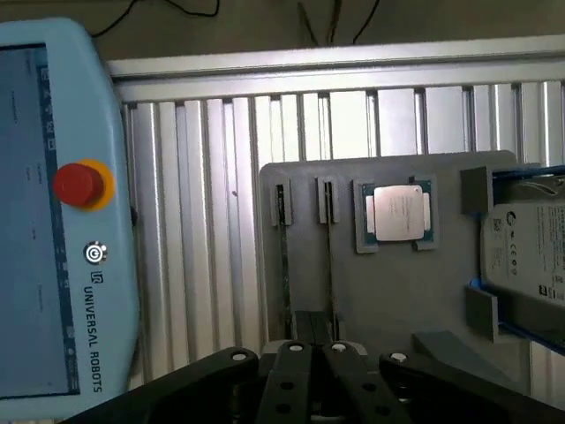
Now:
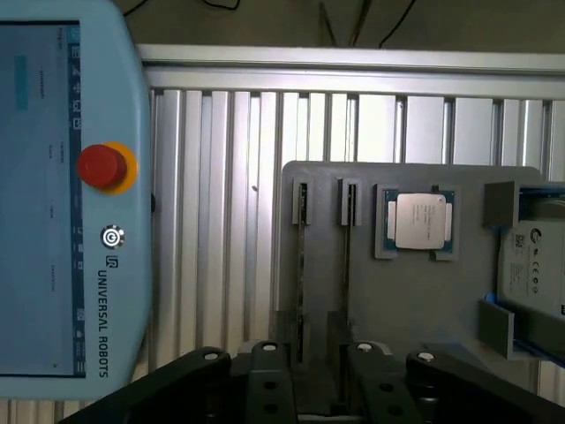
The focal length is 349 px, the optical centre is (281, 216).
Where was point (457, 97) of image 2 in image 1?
[427, 87]
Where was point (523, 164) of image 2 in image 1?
[498, 148]
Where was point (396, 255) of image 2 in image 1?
[378, 249]
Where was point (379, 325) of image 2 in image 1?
[367, 319]
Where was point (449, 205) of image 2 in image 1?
[426, 195]
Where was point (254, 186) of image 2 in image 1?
[234, 191]
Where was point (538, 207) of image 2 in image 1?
[512, 189]
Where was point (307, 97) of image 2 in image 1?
[279, 99]
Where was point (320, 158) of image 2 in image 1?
[297, 158]
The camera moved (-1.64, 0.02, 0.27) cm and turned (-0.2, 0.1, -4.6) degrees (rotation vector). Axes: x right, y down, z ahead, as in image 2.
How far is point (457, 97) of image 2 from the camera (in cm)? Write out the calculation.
Match in image 1: (427, 87)
Lens distortion: small
Corrected for the turn = (427, 87) rotated by (0.2, -0.1, 4.6) degrees = (436, 98)
Shift in x = 436 - 457 = -21 px
Pixels from centre = 436 - 281 = 155 px
Depth = (focal length · move right - pixels from centre · move ahead) / shift = (349 · (-1.64) - 155 · 0.27) / (-21) = (-572.36 - 41.85) / (-21) = -614.21 / (-21) = 29.2 cm
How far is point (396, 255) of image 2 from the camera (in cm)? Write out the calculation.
Match in image 1: (378, 249)
Lens distortion: small
Corrected for the turn = (378, 249) rotated by (0.2, -0.1, 4.6) degrees = (374, 255)
Shift in x = 374 - 396 = -22 px
Pixels from centre = 374 - 281 = 93 px
Depth = (focal length · move right - pixels from centre · move ahead) / shift = (349 · (-1.64) - 93 · 0.27) / (-22) = (-572.36 - 25.11) / (-22) = -597.47 / (-22) = 27.2 cm
